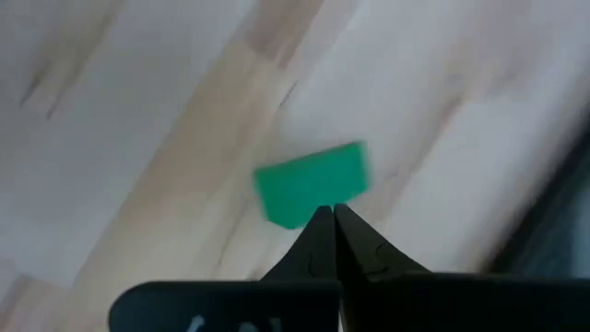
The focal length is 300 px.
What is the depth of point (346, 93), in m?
0.160
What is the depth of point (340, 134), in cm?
16.3
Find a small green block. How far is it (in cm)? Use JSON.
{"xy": [310, 184], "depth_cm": 15.6}
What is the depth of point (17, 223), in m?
0.128
